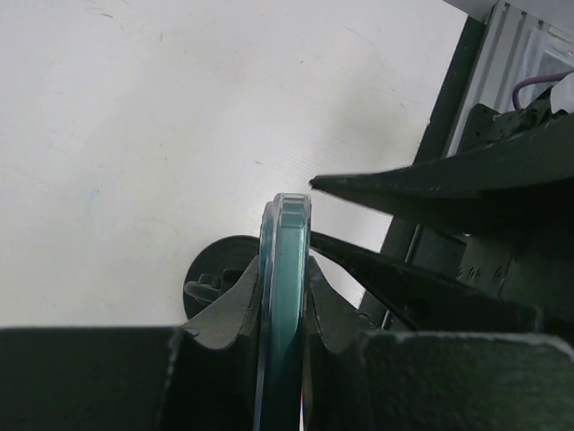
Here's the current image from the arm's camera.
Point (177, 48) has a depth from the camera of 42 cm.
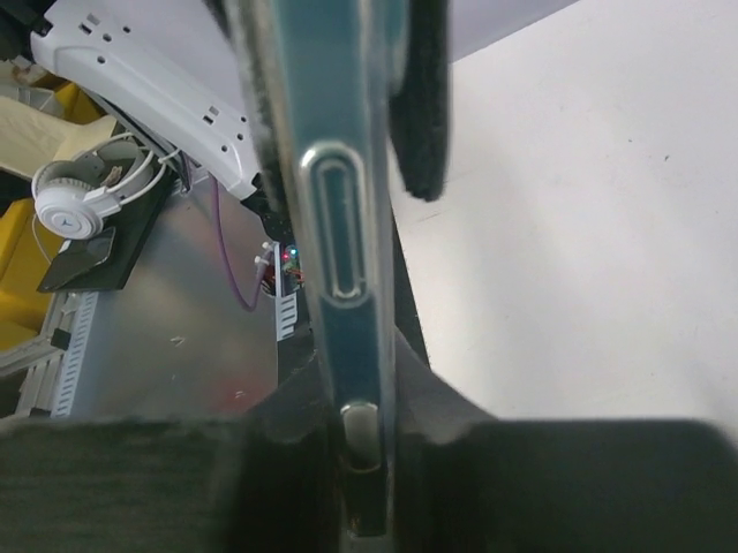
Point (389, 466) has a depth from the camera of 9 cm.
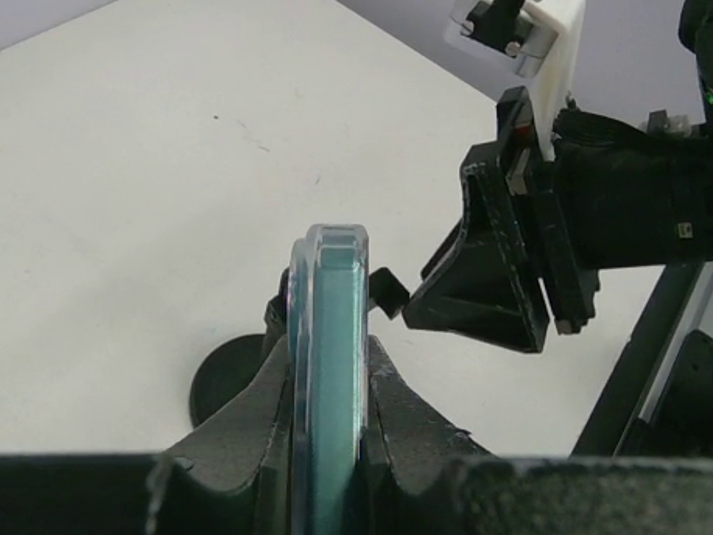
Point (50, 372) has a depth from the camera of 46 cm.
